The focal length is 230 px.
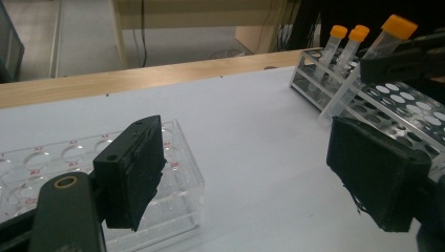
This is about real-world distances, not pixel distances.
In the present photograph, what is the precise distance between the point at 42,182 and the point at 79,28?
2488 mm

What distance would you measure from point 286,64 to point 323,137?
0.875 ft

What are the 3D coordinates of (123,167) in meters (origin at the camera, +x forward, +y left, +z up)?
(0.066, 0.029, -0.012)

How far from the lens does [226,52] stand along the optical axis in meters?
2.13

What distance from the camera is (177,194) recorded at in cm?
16.9

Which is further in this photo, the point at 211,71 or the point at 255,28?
the point at 255,28

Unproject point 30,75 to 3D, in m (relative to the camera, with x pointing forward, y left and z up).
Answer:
(1.496, 1.267, 0.337)

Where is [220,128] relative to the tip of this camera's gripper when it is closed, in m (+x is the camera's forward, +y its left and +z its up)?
(0.217, 0.012, -0.002)

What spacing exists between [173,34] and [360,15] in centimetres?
169.2

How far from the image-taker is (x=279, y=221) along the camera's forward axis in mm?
236

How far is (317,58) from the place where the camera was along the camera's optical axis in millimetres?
379

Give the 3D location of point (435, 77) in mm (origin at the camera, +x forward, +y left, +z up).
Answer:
(180, -169, 38)

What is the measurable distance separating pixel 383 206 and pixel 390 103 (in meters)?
0.29

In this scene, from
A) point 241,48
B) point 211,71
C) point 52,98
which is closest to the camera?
point 52,98

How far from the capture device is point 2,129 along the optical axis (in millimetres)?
276

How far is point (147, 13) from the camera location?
1.35 metres

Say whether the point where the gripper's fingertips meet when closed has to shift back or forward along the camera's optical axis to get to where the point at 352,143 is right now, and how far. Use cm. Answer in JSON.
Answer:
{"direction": "back", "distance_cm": 2.6}

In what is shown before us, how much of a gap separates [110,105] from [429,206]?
1.161ft

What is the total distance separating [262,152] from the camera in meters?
0.30

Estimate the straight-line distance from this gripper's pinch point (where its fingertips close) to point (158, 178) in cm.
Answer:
4.5

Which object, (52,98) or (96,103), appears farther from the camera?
(52,98)

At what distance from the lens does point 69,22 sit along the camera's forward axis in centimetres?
218.9

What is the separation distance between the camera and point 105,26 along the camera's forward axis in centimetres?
222.1

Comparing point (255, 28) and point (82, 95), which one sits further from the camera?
point (255, 28)

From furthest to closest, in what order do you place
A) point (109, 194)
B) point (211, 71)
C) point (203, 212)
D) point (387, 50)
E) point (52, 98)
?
point (211, 71)
point (52, 98)
point (203, 212)
point (387, 50)
point (109, 194)

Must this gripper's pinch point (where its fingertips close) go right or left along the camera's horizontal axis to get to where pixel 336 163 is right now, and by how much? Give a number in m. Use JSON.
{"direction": "right", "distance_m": 0.037}

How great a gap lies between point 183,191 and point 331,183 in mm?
199
